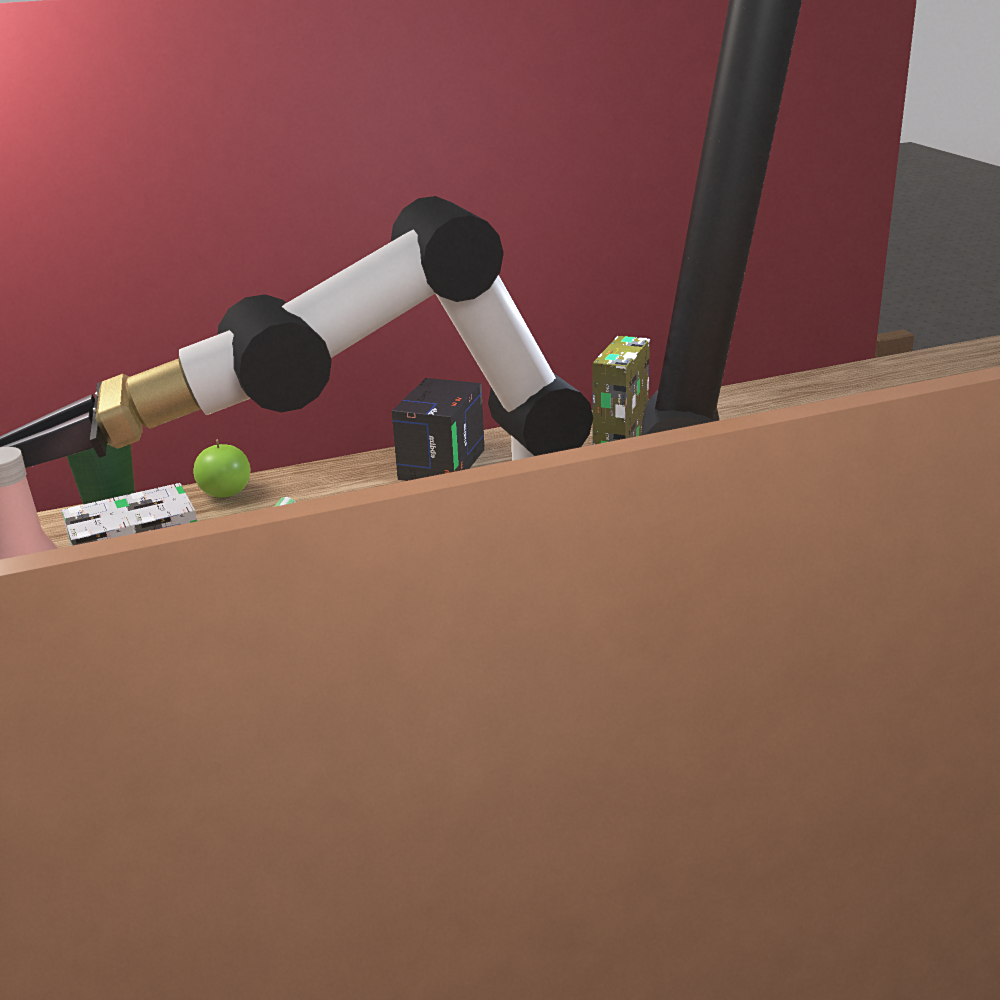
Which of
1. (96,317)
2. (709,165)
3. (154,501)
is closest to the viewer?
(709,165)

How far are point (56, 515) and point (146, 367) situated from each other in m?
0.41

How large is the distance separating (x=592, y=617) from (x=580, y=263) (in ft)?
3.79

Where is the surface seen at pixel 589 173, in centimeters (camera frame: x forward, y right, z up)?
(184.3, 14.0, 50.9)

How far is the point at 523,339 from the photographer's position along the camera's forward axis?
1.10 meters

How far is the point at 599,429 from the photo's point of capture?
1.30 m

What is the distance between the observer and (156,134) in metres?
1.60

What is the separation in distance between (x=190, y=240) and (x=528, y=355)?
30.31 inches

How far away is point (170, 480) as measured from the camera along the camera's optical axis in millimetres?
1823

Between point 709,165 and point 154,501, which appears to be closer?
point 709,165

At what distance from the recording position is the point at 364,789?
33.22 inches

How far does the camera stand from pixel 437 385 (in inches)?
57.38

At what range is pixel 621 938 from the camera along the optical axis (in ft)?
3.32

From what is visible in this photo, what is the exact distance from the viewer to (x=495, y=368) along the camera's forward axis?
1111mm

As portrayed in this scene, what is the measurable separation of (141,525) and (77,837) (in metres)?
0.49

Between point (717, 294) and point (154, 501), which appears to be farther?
point (154, 501)

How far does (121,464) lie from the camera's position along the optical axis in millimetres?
1308

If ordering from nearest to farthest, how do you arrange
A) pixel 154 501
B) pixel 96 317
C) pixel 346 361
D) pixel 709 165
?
pixel 709 165
pixel 154 501
pixel 96 317
pixel 346 361

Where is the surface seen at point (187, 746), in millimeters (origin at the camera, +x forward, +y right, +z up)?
(777, -205, -162)

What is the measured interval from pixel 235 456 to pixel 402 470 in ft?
0.65

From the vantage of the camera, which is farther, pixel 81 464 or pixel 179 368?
pixel 81 464

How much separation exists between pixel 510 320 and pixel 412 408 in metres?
0.33

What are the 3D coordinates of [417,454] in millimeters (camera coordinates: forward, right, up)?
(1411, -98, 54)
